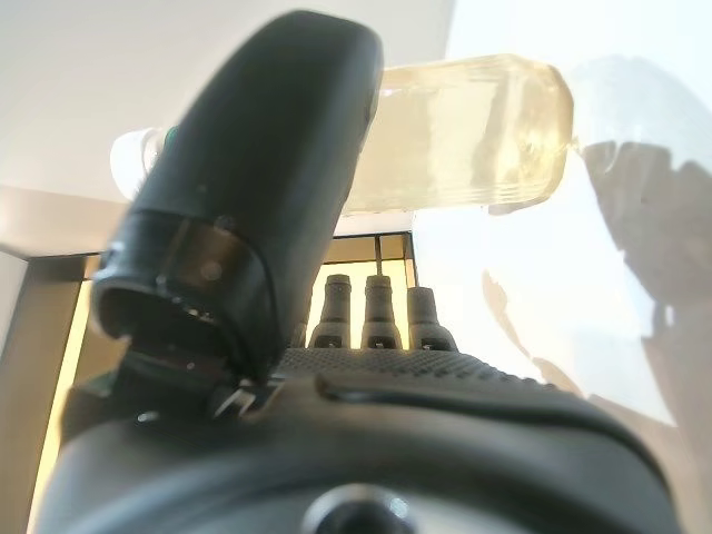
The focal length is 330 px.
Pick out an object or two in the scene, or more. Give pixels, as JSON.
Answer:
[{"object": "bottle", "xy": [467, 134]}]

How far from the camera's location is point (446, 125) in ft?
0.386

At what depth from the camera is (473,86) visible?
0.115 m
